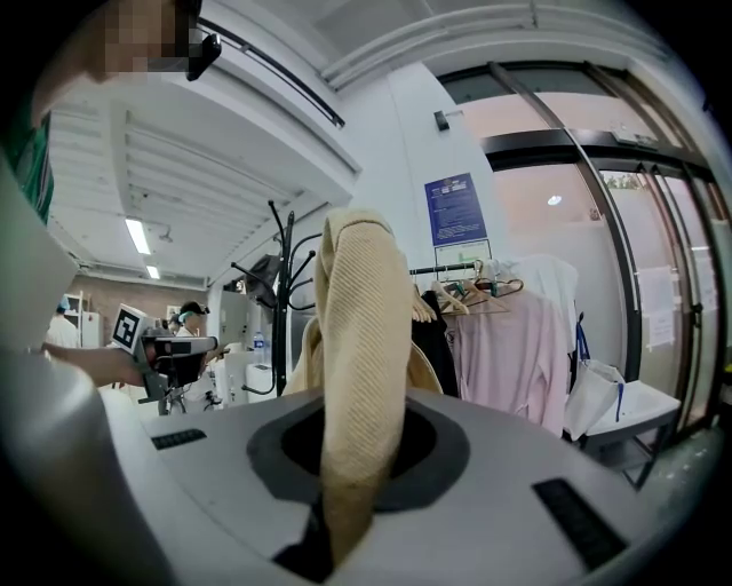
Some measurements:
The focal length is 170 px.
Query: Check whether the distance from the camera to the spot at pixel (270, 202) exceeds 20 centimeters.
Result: Yes
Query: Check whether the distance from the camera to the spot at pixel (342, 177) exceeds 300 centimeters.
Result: No
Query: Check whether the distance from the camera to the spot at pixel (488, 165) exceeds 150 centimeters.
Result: No
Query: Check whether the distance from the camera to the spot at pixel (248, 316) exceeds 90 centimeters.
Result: Yes
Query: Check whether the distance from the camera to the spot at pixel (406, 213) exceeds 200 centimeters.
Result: No
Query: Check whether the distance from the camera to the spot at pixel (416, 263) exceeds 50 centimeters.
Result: Yes
